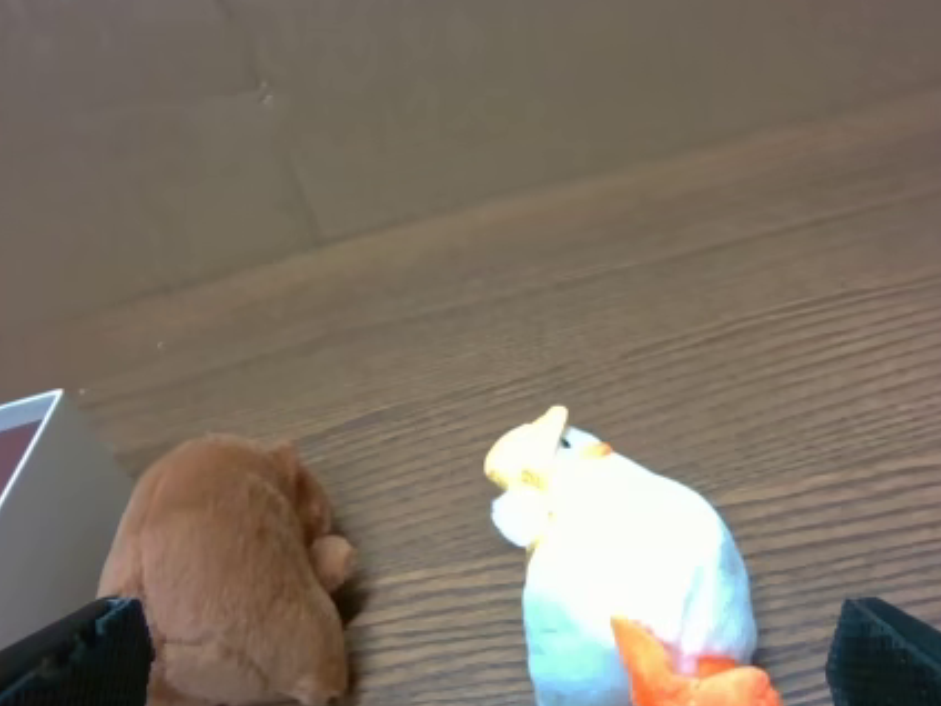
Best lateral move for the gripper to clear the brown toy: right.
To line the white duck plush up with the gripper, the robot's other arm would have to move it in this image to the left.
